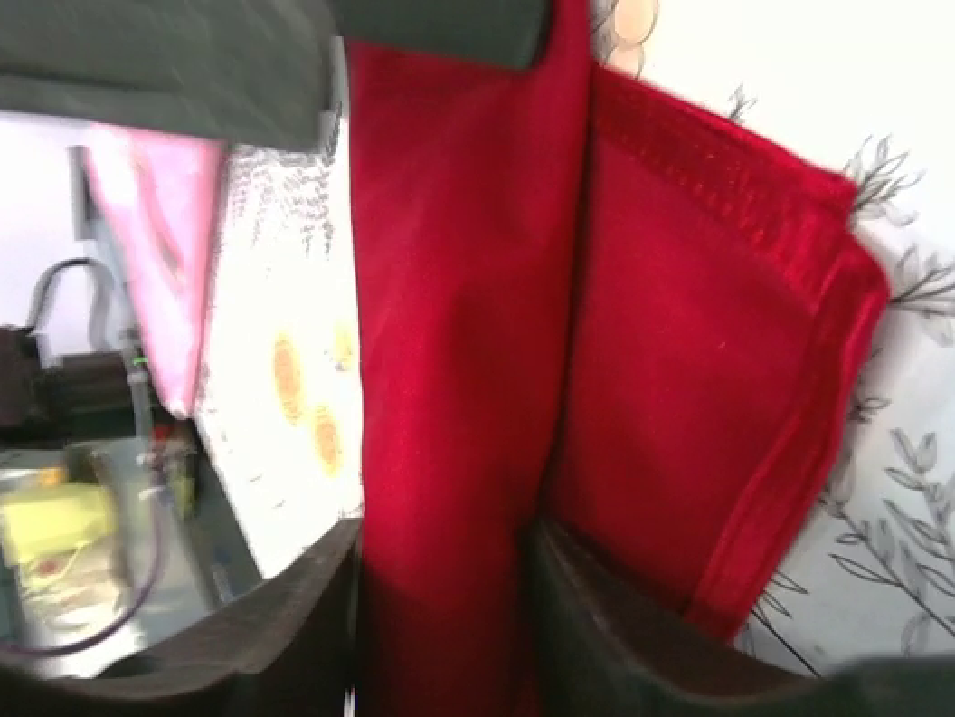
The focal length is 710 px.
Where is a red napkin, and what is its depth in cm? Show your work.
Location: (606, 276)
Endpoints: (364, 433), (838, 437)
Span in pixels = √((838 − 364)² + (437 − 433)²) = 474 px
True span ≈ 7.5 cm
Distance = focal length × true span / span in pixels = 710 × 7.5 / 474 = 11.2 cm
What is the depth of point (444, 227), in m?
0.121
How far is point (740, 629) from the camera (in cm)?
11.4
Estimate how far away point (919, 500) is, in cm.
8.8
